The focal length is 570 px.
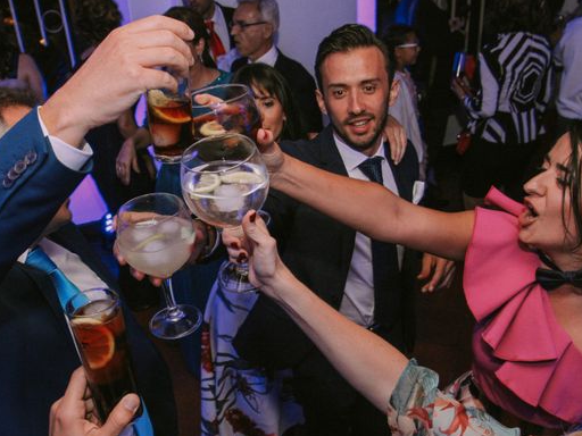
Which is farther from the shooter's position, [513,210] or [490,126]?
[490,126]

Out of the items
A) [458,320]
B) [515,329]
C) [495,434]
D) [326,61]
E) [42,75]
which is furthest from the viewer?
[42,75]

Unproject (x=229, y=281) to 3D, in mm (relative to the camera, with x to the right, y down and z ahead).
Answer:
(-216, 221, 1973)

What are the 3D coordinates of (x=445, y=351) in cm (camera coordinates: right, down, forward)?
(91, 79, 333)

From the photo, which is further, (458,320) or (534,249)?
(458,320)

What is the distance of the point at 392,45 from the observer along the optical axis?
401cm

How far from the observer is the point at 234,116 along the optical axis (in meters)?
1.39

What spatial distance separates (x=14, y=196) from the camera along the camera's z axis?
865 mm

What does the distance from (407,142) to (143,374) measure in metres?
1.44

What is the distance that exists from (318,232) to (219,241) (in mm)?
346

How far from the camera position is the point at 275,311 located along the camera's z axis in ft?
6.51

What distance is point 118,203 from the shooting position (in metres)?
3.86

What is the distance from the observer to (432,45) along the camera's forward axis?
465 centimetres

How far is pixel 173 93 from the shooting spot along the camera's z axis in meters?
1.23

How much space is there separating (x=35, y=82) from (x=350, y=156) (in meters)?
2.89

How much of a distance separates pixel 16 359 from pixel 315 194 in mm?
920

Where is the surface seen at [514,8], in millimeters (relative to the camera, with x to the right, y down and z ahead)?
(1407, -1320, 3635)

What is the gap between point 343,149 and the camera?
210 centimetres

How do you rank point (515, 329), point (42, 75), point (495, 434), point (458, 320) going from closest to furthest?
point (495, 434) < point (515, 329) < point (458, 320) < point (42, 75)

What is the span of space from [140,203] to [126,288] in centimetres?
249

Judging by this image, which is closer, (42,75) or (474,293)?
(474,293)

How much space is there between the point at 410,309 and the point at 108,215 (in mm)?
2507

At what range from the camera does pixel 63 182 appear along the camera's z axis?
884 millimetres
